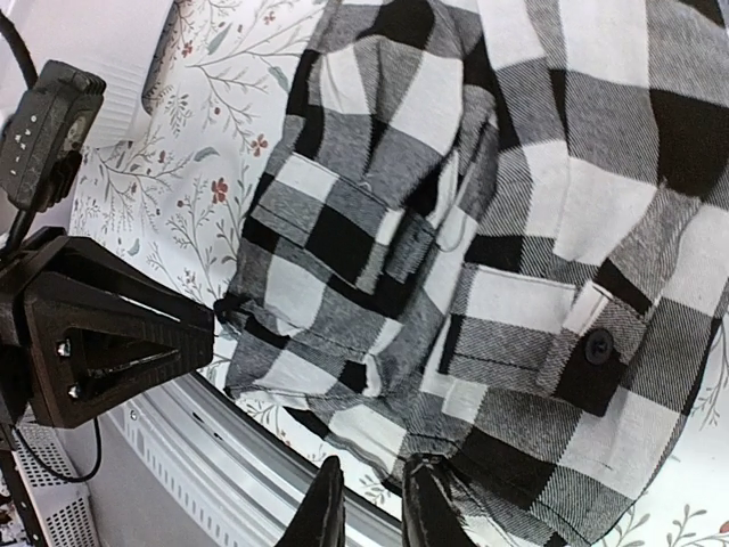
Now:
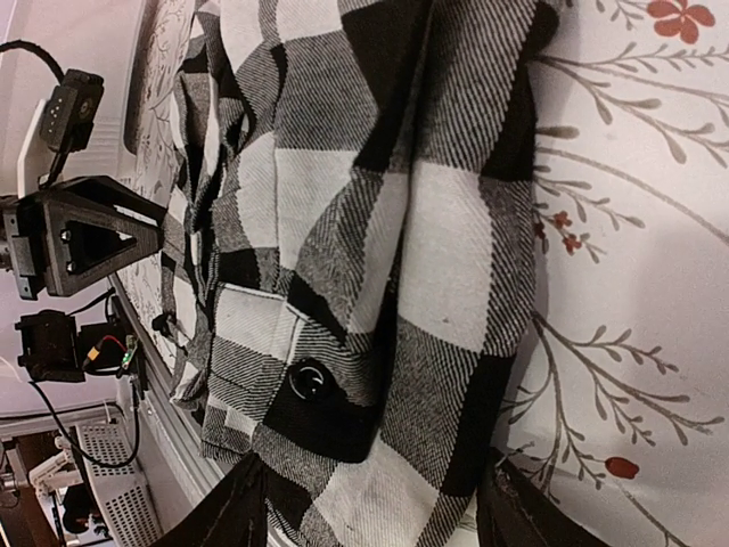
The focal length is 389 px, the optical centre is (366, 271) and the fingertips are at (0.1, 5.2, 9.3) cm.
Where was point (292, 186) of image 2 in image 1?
[581, 191]
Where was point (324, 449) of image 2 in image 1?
[589, 404]
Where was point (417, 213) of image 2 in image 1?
[693, 233]
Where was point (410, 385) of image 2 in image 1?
[663, 344]
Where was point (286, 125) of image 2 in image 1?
[584, 143]
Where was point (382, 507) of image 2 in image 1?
[632, 442]
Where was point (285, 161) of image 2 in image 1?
[578, 169]
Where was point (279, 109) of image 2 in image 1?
[573, 126]
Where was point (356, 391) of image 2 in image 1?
[632, 351]
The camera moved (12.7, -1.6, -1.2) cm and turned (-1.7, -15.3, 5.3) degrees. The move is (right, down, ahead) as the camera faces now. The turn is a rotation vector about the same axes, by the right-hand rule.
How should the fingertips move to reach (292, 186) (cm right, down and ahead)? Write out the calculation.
Same point in image 1: (581, 191)
Lens distortion: too large to triangulate
Depth ≈ 11.2 cm
Right of the camera = (x - centre x) × depth / focal length = (292 - 366) × 11.2 / 389 = -2.1 cm
Down from the camera = (y - centre y) × depth / focal length = (186 - 271) × 11.2 / 389 = -2.4 cm
Offset = (right, down, depth) - fingertips = (-2.1, -2.4, 11.2) - (0.1, 5.2, 9.3) = (-2.2, -7.6, 1.9) cm
If I closed now, would that point be between the fingertips? no
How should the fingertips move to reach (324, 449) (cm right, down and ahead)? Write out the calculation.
Same point in image 1: (589, 404)
Lens distortion: too large to triangulate
Depth ≈ 10.6 cm
Right of the camera ≈ -1.3 cm
Down from the camera ≈ 5.2 cm
Offset = (right, down, depth) - fingertips = (-1.3, 5.2, 10.6) - (0.1, 5.2, 9.3) = (-1.4, 0.0, 1.3) cm
If I closed now, would that point be between the fingertips? maybe
